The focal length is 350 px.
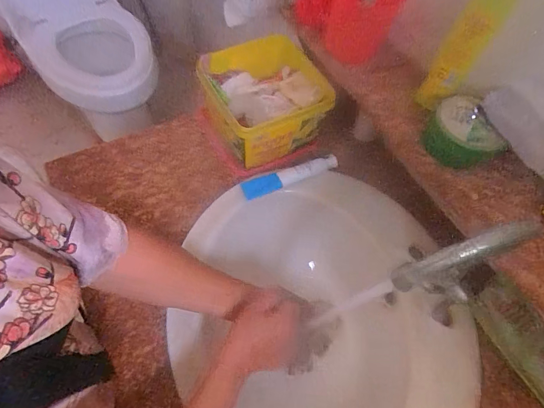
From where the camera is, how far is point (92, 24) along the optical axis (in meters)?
1.14

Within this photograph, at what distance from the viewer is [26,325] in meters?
0.23

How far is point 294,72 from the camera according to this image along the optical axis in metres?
0.63

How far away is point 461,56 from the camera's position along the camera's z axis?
1.440 ft

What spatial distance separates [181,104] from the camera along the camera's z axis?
172.1 cm

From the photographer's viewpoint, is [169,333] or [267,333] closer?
[267,333]

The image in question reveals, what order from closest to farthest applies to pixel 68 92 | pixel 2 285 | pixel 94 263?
pixel 2 285
pixel 94 263
pixel 68 92

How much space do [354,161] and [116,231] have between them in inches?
19.43

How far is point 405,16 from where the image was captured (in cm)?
48.0

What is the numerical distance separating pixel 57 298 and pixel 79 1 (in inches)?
44.59

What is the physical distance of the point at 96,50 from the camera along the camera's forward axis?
1.19 meters

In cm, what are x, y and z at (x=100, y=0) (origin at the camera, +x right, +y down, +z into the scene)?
(-55.4, -65.8, 111.9)

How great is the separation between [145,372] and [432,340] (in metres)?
0.41

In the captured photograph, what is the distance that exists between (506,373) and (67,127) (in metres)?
1.60

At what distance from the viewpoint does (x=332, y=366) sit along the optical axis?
1.842ft

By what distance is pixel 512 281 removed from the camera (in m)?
0.39

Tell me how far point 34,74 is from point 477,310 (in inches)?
62.17

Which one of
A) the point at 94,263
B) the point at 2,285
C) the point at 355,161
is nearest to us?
the point at 2,285

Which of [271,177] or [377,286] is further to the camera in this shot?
[271,177]

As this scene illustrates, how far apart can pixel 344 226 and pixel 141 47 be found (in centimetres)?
95.9

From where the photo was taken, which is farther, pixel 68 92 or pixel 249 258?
pixel 68 92

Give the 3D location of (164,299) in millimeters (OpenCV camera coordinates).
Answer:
(-132, 118, 424)

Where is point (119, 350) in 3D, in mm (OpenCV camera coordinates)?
(-209, 201, 475)
